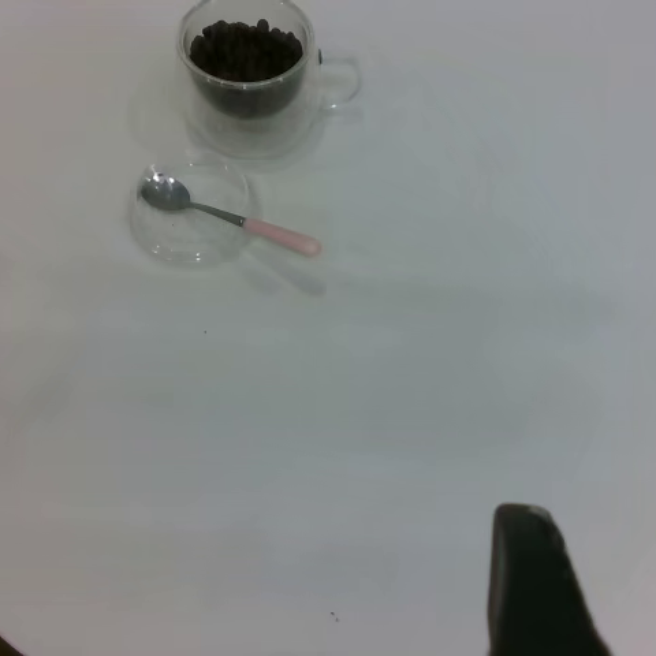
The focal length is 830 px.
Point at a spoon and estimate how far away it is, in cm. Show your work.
Pixel: (161, 190)
Opposite edges: (141, 183), (312, 256)
Size in the image = sqrt((312 - 141)**2 + (256 - 183)**2) = 186 px
Real size ~ 12.8 cm
Distance from the camera = focal length * real size / size in the image = 830 * 12.8 / 186 = 57.1 cm
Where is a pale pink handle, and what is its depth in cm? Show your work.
Pixel: (286, 238)
Opposite edges: (245, 220), (320, 250)
Size in the image = sqrt((320 - 245)**2 + (250 - 220)**2) = 81 px
Real size ~ 5.5 cm
Distance from the camera = focal length * real size / size in the image = 830 * 5.5 / 81 = 56.4 cm
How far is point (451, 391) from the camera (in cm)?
50.2
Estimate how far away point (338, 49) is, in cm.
63.0
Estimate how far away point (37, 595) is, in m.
0.44
